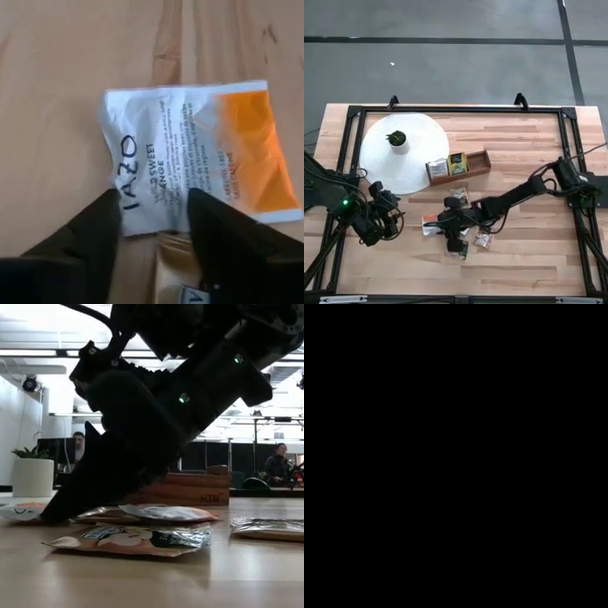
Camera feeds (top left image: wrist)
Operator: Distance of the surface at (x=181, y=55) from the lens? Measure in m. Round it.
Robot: It's roughly 0.12m from the lens.
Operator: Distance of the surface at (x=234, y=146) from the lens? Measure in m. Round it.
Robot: It's roughly 0.10m from the lens.
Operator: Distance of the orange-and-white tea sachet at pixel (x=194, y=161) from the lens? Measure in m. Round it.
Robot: It's roughly 0.09m from the lens.
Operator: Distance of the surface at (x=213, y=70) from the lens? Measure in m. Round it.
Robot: It's roughly 0.12m from the lens.
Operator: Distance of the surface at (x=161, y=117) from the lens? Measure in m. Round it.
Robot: It's roughly 0.10m from the lens.
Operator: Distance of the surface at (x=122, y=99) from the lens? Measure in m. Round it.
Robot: It's roughly 0.10m from the lens.
